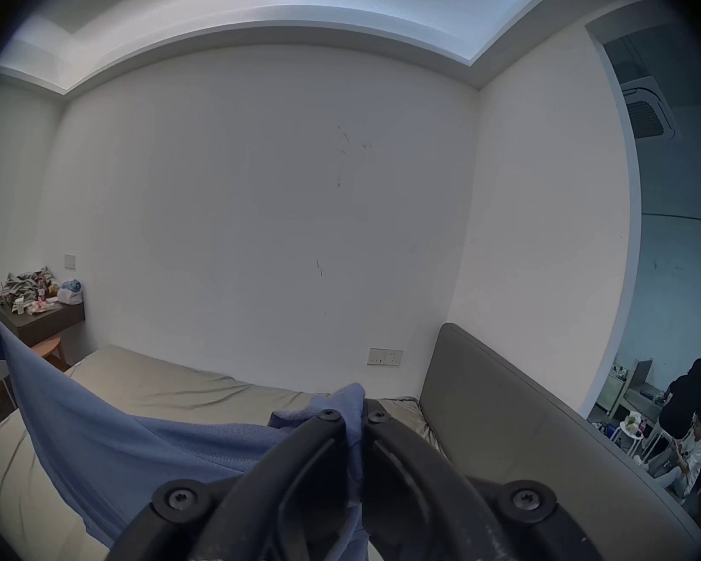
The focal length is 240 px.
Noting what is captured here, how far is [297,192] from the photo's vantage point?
40.29 inches

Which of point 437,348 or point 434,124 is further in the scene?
point 437,348

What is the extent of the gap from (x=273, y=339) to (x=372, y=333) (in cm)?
50.3

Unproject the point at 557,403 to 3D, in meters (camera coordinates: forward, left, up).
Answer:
(0.422, -0.544, -0.308)

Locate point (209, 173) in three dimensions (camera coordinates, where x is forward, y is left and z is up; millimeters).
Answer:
(970, 670, 524)

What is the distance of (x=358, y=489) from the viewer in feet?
0.259

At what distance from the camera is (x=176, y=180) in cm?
95.7

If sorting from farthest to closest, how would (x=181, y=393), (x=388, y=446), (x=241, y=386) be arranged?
1. (x=241, y=386)
2. (x=181, y=393)
3. (x=388, y=446)

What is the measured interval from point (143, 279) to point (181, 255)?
0.310m

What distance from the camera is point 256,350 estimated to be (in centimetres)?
115.8

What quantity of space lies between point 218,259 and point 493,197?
4.240ft

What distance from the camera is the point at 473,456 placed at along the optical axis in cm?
66.0

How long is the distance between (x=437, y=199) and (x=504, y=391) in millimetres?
864

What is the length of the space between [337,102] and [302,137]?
0.235 meters

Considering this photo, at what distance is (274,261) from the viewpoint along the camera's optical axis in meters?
1.079

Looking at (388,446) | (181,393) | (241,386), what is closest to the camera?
(388,446)

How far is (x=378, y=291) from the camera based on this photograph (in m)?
1.138

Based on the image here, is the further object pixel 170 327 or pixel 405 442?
pixel 170 327

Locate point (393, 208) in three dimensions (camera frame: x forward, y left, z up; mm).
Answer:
(1061, -194, 327)

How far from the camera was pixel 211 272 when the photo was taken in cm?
106.4

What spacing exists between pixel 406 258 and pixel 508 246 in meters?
0.465

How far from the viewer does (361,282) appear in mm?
1124

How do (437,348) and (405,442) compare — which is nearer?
(405,442)
